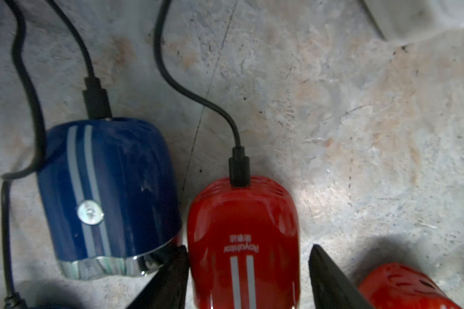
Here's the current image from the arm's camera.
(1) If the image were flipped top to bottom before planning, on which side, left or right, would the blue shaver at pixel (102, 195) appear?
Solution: Left
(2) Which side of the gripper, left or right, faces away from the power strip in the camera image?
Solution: Left
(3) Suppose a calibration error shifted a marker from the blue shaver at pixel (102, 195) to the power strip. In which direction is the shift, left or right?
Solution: Right
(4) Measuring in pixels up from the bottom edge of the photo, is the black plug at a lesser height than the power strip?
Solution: Yes
